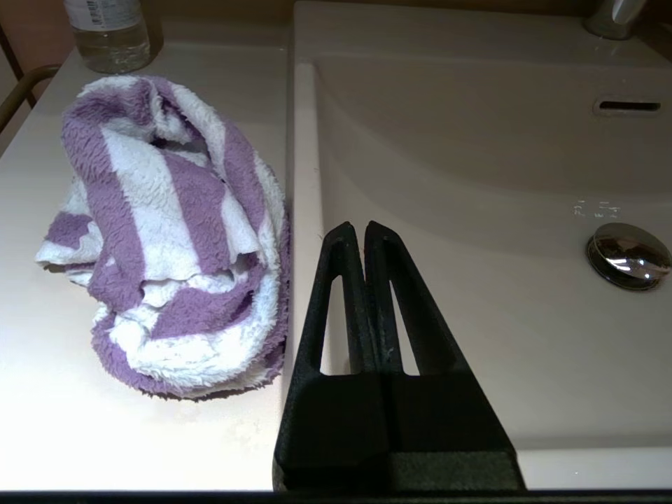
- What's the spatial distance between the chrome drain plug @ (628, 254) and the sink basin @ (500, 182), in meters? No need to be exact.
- 0.12m.
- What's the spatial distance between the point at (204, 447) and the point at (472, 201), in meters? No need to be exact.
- 0.29m.
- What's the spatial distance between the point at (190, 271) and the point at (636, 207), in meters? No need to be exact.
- 0.41m.
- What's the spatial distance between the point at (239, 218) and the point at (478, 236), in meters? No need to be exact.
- 0.22m.
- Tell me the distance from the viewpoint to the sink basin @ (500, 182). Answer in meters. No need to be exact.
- 0.42m.
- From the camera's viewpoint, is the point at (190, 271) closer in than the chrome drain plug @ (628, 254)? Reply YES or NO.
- YES.
